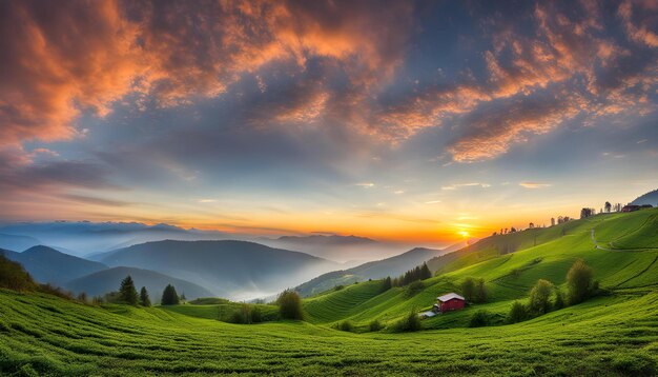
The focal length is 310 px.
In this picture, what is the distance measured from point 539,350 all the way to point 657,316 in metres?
21.3

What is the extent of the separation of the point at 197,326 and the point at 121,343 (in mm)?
32004

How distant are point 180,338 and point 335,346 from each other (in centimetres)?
2025

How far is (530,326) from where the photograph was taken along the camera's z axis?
60031 mm

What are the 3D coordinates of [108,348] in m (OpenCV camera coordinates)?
(-22.17, 16.03, 31.48)

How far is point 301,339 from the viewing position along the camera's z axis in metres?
48.6

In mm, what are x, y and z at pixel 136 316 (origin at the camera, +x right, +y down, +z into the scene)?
(-38877, 25742, 63031)

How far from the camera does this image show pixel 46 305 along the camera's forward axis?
1727 inches

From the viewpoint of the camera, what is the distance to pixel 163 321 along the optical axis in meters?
65.7

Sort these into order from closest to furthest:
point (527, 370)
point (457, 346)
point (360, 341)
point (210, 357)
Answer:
point (527, 370)
point (210, 357)
point (457, 346)
point (360, 341)

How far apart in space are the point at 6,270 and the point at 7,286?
3598 millimetres

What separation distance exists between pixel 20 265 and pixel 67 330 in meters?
36.0

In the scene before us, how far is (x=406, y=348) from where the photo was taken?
3950 cm

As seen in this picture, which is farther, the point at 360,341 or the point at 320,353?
the point at 360,341

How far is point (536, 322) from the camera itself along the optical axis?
6706cm

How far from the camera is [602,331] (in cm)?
3709

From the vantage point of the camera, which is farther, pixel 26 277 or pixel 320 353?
pixel 26 277

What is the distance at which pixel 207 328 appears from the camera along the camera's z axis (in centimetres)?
6056

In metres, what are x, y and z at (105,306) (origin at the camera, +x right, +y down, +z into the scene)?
(-50.71, 26.85, 71.00)

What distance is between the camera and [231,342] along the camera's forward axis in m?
40.3

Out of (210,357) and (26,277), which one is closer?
(210,357)

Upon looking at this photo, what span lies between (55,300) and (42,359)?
1297 inches

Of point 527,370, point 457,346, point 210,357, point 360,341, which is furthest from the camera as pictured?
point 360,341
